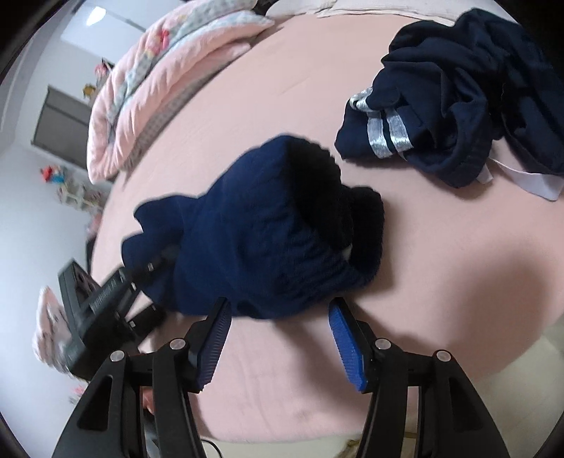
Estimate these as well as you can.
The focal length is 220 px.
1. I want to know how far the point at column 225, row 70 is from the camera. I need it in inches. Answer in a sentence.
From where the picture was taken, the point at column 225, row 70 is about 19.2 inches away.
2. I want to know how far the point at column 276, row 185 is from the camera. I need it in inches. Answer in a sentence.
From where the picture was taken, the point at column 276, row 185 is about 3.5 inches away.
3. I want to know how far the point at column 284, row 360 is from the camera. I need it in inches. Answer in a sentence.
From where the picture was taken, the point at column 284, row 360 is about 5.1 inches away.
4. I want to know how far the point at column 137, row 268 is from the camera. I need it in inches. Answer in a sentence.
From where the picture was taken, the point at column 137, row 268 is about 6.1 inches away.
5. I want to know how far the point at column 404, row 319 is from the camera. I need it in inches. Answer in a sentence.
From where the picture was taken, the point at column 404, row 319 is about 3.8 inches away.
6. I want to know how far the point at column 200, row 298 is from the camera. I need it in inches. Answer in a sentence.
From where the picture was taken, the point at column 200, row 298 is about 6.5 inches away.
